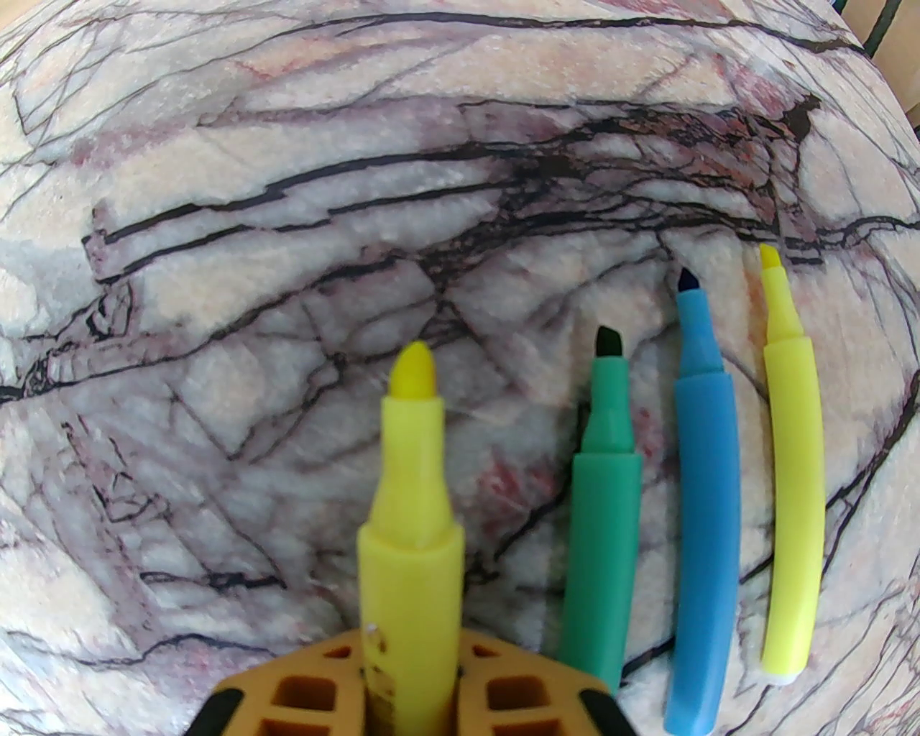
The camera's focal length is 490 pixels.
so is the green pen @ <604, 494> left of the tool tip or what Nope.
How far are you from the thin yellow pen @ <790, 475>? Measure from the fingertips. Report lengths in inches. 3.7
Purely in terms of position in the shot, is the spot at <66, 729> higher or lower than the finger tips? Lower.
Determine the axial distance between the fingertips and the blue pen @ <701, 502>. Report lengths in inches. 0.3
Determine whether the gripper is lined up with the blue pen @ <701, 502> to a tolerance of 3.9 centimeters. Nope.
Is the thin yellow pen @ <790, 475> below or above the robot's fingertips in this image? Above.
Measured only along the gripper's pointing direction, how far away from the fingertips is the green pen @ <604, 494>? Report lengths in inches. 0.3
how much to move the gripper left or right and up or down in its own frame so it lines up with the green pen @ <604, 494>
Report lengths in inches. 1.4 to the right / 0.9 up
